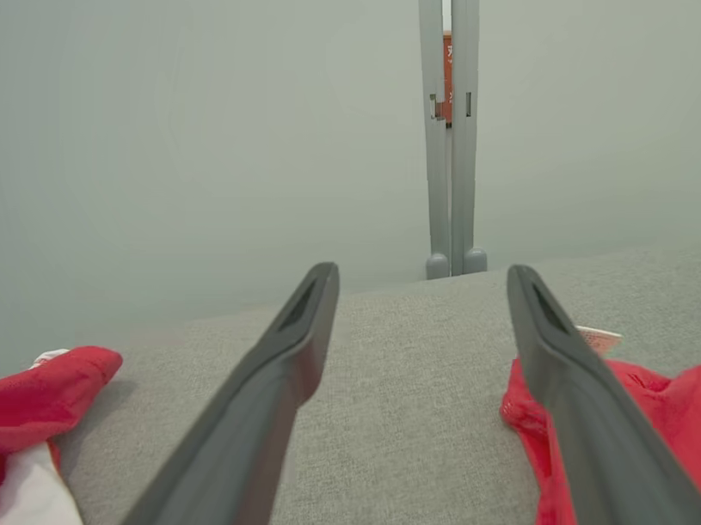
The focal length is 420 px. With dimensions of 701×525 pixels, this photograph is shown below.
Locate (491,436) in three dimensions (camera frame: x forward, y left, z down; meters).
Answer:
(0.239, -0.083, 0.102)

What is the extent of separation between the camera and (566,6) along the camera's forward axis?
0.534 m

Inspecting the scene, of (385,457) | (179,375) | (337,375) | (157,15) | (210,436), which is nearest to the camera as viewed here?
(210,436)

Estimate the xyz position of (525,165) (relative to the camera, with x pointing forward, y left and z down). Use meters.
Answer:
(0.642, -0.280, -0.157)

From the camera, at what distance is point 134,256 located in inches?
26.49

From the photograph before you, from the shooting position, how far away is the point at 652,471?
0.054 m

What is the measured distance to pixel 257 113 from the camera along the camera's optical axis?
0.584m

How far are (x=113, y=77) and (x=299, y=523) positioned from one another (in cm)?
56.4

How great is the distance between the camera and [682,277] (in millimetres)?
351

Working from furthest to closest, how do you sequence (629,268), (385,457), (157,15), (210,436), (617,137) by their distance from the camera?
(617,137)
(157,15)
(629,268)
(385,457)
(210,436)

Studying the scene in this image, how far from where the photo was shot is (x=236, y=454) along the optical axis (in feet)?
0.212

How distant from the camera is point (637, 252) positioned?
408 millimetres

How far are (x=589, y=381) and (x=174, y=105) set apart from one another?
616 millimetres

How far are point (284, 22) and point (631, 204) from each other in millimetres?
636

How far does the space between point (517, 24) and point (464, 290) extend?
0.403 metres

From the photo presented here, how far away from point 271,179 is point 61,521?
18.77 inches

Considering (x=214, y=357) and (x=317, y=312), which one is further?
(x=214, y=357)

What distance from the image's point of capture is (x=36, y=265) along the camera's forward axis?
0.669 meters

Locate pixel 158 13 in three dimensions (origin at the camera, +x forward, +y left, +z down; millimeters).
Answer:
(522, 229, -300)

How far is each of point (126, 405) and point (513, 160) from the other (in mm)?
587

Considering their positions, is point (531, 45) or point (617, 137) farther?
point (617, 137)

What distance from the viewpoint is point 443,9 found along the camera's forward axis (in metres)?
0.540

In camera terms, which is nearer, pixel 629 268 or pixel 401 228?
pixel 629 268
